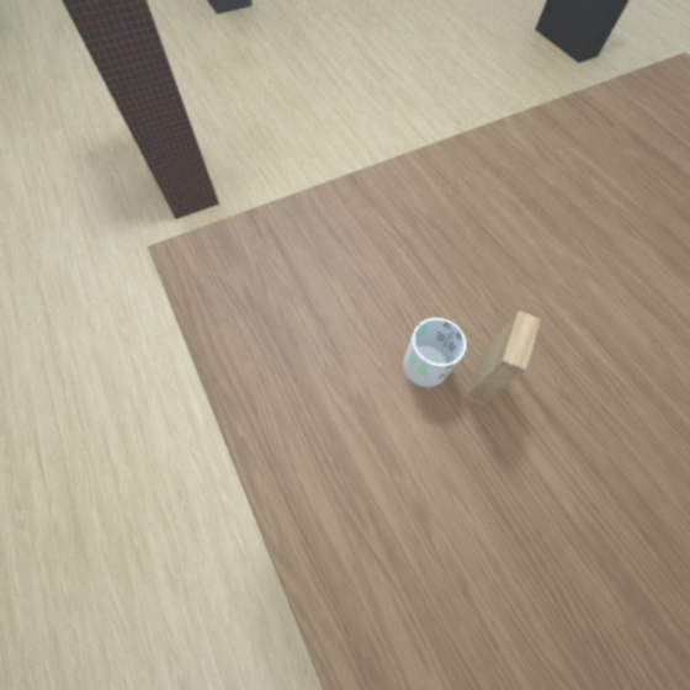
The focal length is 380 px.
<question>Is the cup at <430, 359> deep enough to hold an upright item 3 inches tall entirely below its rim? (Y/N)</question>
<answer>N.</answer>
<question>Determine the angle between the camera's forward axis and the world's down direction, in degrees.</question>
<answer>25</answer>
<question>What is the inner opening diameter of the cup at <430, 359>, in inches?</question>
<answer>2</answer>
